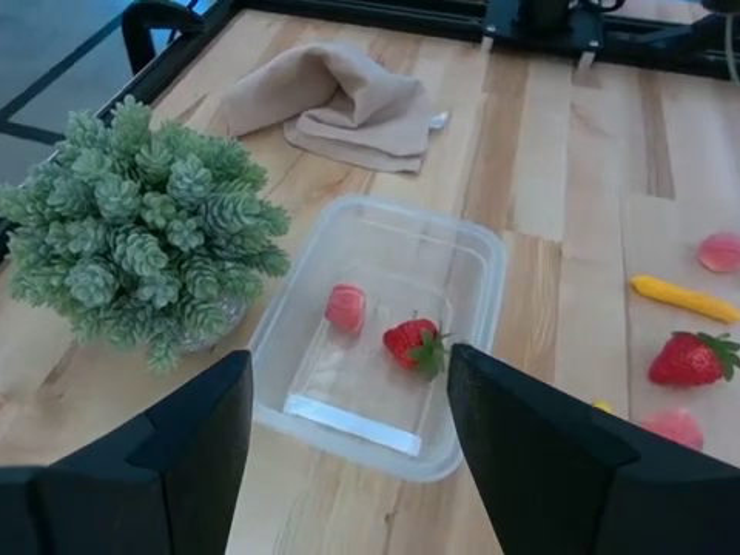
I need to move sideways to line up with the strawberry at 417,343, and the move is 6 cm to the right.
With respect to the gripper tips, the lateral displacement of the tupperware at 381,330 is 4 cm to the right.
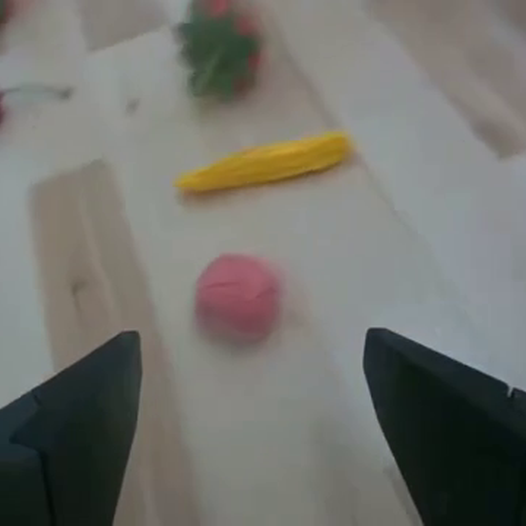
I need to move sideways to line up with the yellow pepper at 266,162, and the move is 1 cm to the right.
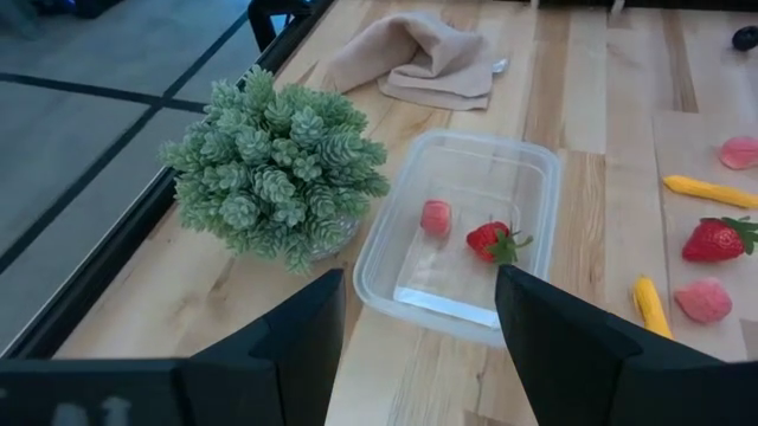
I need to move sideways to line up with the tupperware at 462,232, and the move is 6 cm to the right.
